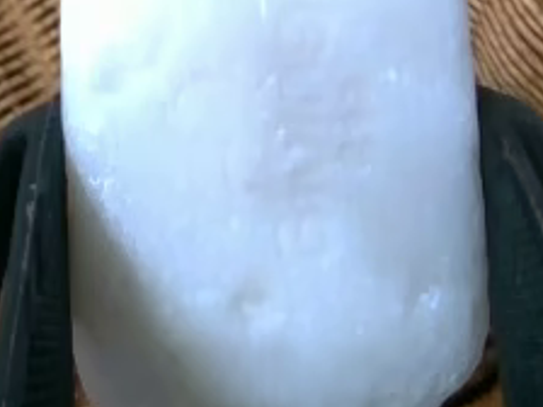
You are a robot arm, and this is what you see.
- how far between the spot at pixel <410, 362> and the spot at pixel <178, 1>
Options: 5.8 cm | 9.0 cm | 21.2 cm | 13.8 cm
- 5.8 cm
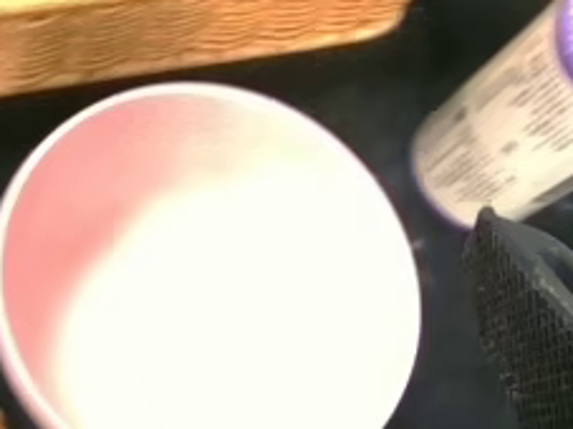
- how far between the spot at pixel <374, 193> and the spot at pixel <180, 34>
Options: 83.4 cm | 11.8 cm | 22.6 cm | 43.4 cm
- 11.8 cm
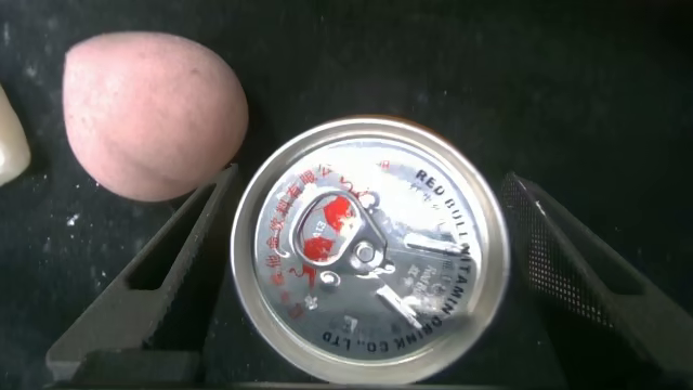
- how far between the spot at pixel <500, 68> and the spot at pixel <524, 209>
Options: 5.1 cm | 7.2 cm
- 7.2 cm
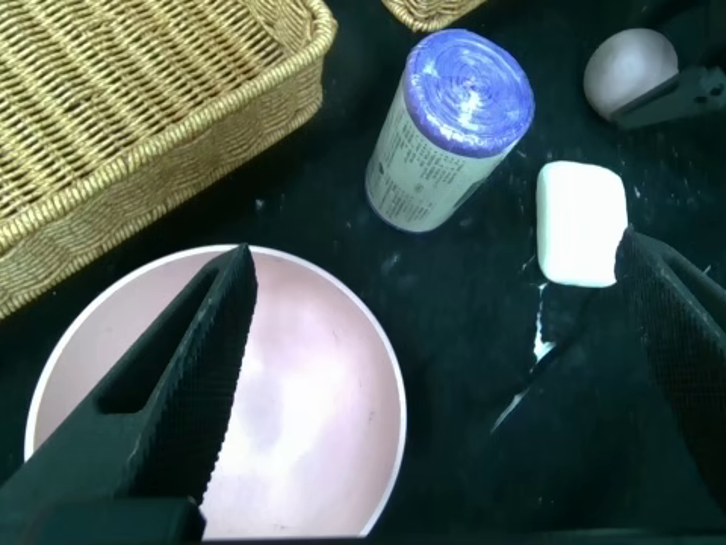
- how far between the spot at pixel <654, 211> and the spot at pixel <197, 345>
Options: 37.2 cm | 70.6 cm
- 37.2 cm
